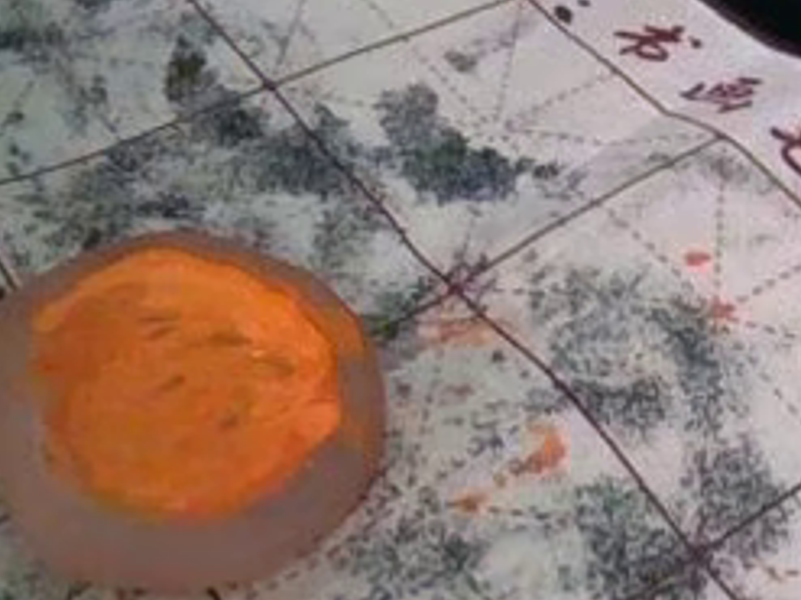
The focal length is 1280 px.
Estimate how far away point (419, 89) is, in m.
0.40
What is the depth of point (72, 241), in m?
0.35
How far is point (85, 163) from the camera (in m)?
0.36
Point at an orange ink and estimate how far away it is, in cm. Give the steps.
Pixel: (186, 374)
Opposite edges: (35, 365), (340, 403)
Size in pixels = sqrt((340 - 35)^2 + (403 - 365)^2) = 307 px
Real size ≈ 7.3 cm
Depth = focal length * real size / size in pixels = 1280 * 7.3 / 307 = 30.4 cm
